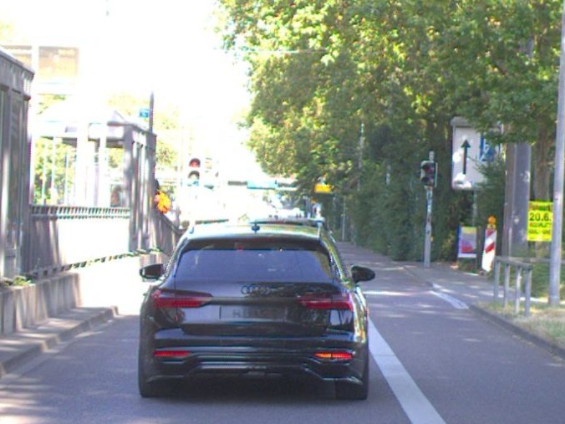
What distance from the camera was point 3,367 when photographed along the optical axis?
2463 centimetres

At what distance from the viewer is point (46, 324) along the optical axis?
33.1 metres

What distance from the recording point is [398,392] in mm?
23838

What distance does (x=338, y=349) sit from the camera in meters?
21.8

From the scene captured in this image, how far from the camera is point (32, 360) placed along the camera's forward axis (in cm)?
2694

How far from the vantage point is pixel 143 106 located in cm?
5503

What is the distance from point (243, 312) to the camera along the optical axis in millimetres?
22099

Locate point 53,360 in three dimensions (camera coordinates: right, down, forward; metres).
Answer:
(-2.24, 1.45, 28.07)

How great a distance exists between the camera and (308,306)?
21649 mm

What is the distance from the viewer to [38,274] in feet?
110
